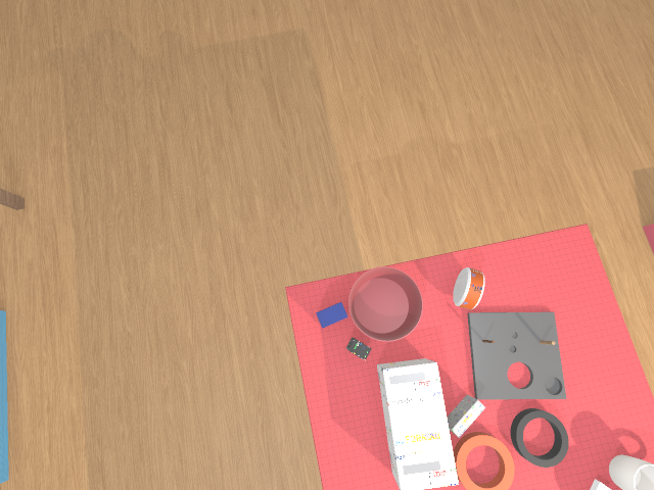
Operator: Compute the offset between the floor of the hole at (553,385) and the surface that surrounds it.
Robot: 0.01 metres.
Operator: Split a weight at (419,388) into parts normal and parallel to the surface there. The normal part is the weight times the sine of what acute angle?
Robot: 90°.
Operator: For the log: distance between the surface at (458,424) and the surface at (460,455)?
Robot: 0.07 metres.
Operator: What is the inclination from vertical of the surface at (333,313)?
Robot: 90°.
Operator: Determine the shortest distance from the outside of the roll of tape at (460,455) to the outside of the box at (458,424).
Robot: 0.03 metres.
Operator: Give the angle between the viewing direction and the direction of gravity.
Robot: 13°.
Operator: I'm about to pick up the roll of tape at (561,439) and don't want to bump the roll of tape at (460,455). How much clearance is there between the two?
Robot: 0.02 metres.
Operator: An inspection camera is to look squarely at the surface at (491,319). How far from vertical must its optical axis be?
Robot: 0°.
